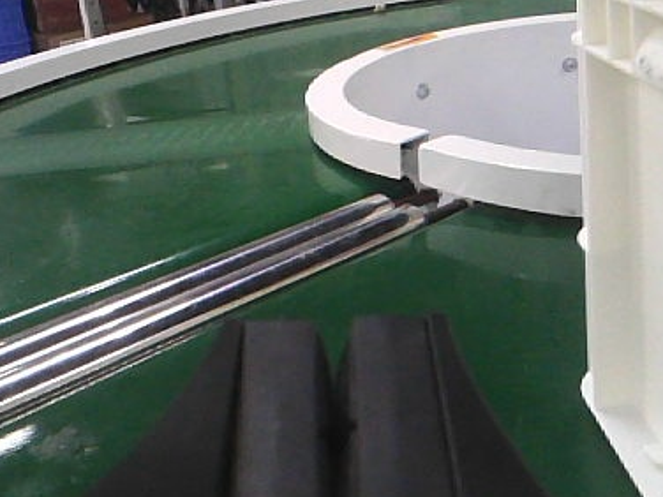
**Kindly provide the distance between the white round hub at pixel 476,117 and pixel 408,233. Reply in plain English.**
roughly 48 cm

**Kindly provide the distance between pixel 228,351 and the steel rods at pixel 143,321. Reply in plain English.**
roughly 45 cm

**Kindly provide the distance between pixel 418,393 and pixel 598,295. Reply in plain English.**
roughly 29 cm

